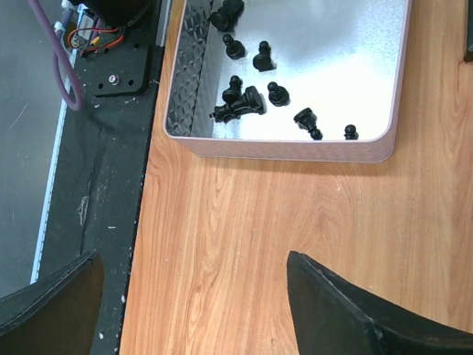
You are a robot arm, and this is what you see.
Q: Would the metal tray seen at [336, 38] be to the right of the fingers in this picture? Format: JSON
A: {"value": true}
Q: To narrow the gripper's gap from the black pawn seen at [277, 91], is a move to the left or to the right needed? Format: JSON
A: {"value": "right"}
